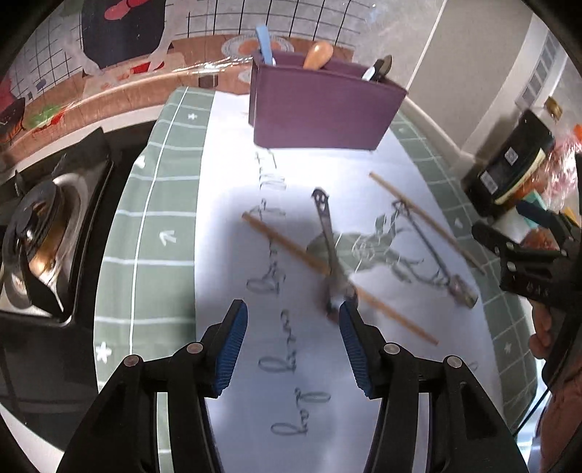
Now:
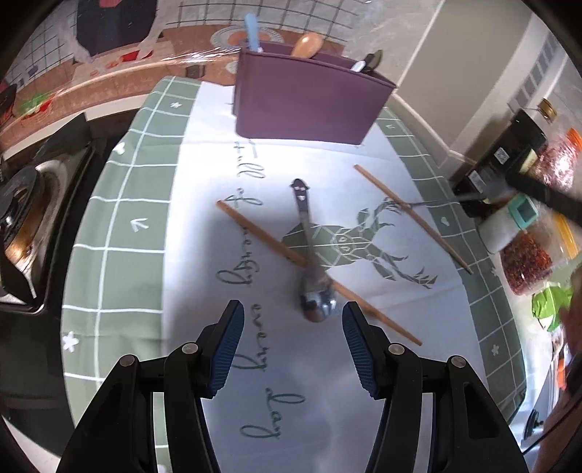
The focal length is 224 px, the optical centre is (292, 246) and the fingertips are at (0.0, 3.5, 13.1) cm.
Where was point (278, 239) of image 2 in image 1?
[303, 248]
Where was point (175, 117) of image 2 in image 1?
[192, 129]
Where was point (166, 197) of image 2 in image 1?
[191, 210]
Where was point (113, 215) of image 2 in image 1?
[140, 229]
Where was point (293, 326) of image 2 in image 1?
[320, 330]
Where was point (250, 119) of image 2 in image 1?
[268, 130]
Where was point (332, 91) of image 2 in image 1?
[346, 100]
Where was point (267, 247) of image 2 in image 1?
[292, 256]
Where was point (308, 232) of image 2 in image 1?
[330, 240]
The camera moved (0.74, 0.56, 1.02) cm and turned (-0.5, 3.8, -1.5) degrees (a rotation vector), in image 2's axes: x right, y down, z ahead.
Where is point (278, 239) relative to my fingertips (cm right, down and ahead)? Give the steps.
Same point in image 1: (303, 248)
Lens distortion: small
Without the rotation = (303, 248) rotated by (0.5, -3.8, 1.5) degrees = (288, 246)
Parallax in x = 288 - 278 = 10 px
Pixels from centre = 288 - 292 = -4 px
Depth = (focal length × move right - pixels from centre × move ahead) / parallax = (224 × 0.74 - (-4) × 1.02) / 10 = (165.76 - (-4.08)) / 10 = 169.84 / 10 = 17.0 cm
Right of the camera = (x - centre x) × depth / focal length = (278 - 292) × 17.0 / 224 = -1.1 cm
Down from the camera = (y - centre y) × depth / focal length = (239 - 246) × 17.0 / 224 = -0.5 cm
From the fingertips = (right, down, depth) - fingertips = (-1.1, -0.5, 17.0) - (0.0, 3.5, 13.1) = (-1.1, -4.0, 3.9) cm
If I closed now, would that point be between the fingertips? no
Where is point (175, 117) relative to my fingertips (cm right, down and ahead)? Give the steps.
Same point in image 1: (192, 129)
Lens distortion: too large to triangulate
Depth ≈ 21.5 cm
Right of the camera ≈ -14.4 cm
Down from the camera ≈ -15.8 cm
From the fingertips = (right, down, depth) - fingertips = (-14.4, -15.8, 21.5) - (0.0, 3.5, 13.1) = (-14.4, -19.3, 8.4) cm
If I closed now, would that point be between the fingertips? no
